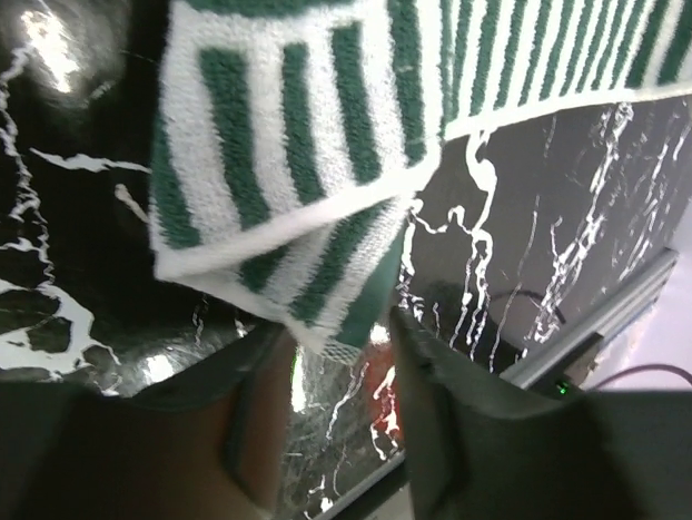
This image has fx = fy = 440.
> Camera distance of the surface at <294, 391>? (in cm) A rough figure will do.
17 centimeters
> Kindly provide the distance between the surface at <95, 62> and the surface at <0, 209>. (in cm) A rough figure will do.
4 centimeters
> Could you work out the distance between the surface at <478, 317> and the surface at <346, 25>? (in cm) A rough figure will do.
19 centimeters
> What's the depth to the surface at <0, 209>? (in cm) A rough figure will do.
9 centimeters
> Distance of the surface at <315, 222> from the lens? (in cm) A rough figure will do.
11 centimeters
